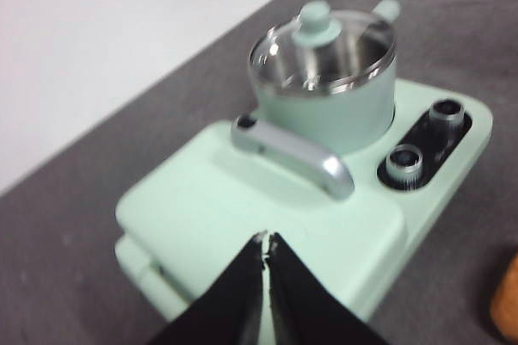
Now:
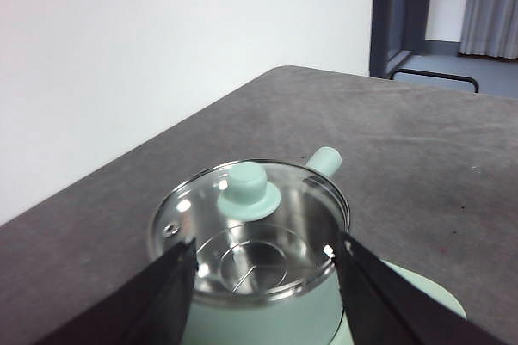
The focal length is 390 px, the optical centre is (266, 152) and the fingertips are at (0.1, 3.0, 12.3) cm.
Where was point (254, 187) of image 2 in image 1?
[321, 18]
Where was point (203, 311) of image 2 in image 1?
[289, 104]
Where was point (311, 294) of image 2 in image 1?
[362, 91]
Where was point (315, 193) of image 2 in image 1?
[371, 30]
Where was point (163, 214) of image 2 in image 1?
[258, 52]
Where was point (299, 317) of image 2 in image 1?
[354, 108]
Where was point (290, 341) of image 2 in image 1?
[350, 127]
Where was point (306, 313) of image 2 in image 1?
[360, 105]
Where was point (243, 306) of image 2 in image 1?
[315, 98]
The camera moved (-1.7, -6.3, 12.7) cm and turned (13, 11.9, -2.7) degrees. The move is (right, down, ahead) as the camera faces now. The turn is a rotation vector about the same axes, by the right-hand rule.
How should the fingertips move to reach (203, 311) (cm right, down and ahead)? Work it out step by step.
Same point in image 1: (289, 104)
Lens distortion: small
With the camera's turn undone = (289, 104) rotated by (-13, -11.9, 2.7) degrees = (207, 192)
Shift in y = 192 - 311 = -119 px
Pixels from centre = 192 - 152 = 40 px
Depth = (focal length · move down - pixels from centre · move ahead) / shift = (390 · (-6.3) - 40 · 12.7) / (-119) = (-2457 - 508) / (-119) = -2965 / (-119) = 24.9 cm
Right of the camera = (x - centre x) · depth / focal length = (203 - 266) · 24.9 / 390 = -4.0 cm
Down from the camera = (y - centre y) · depth / focal length = (311 - 152) · 24.9 / 390 = 10.2 cm
Offset = (right, down, depth) - fingertips = (-4.0, 10.2, 24.9) - (0.1, 3.0, 12.3) = (-4.1, 7.2, 12.6) cm
Is that point where the fingertips would close? no
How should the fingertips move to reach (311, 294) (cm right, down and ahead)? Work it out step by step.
Same point in image 1: (362, 91)
Lens distortion: small
With the camera's turn undone = (362, 91) rotated by (-13, -11.9, 2.7) degrees = (279, 183)
Shift in y = 183 - 294 = -111 px
Pixels from centre = 183 - 152 = 31 px
Depth = (focal length · move down - pixels from centre · move ahead) / shift = (390 · (-6.3) - 31 · 12.7) / (-111) = (-2457 - 393.7) / (-111) = -2850.7 / (-111) = 25.7 cm
Right of the camera = (x - centre x) · depth / focal length = (311 - 266) · 25.7 / 390 = 3.0 cm
Down from the camera = (y - centre y) · depth / focal length = (294 - 152) · 25.7 / 390 = 9.4 cm
Offset = (right, down, depth) - fingertips = (3.0, 9.4, 25.7) - (0.1, 3.0, 12.3) = (2.9, 6.4, 13.4) cm
Is that point where the fingertips would close? no
